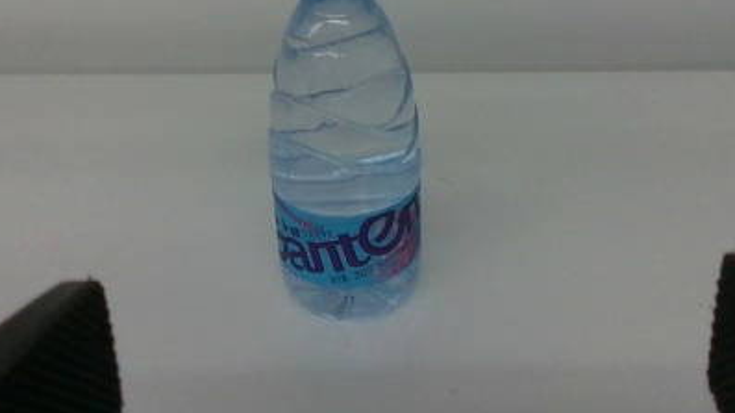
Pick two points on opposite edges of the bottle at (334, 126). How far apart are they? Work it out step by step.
Actual size ≈ 5.8 cm
Endpoints: (271, 126), (417, 126)
Apparent size = 417 - 271 = 146 px
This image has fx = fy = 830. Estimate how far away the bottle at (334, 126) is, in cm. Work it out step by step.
Distance from the camera = focal length * actual size / apparent size = 830 * 5.8 / 146 = 33.0 cm
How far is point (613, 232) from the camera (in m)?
0.425
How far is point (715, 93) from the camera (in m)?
0.558
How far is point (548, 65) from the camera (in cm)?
62.9
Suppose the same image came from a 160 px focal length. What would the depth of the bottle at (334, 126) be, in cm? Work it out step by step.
Distance from the camera = focal length * actual size / apparent size = 160 * 5.8 / 146 = 6.4 cm
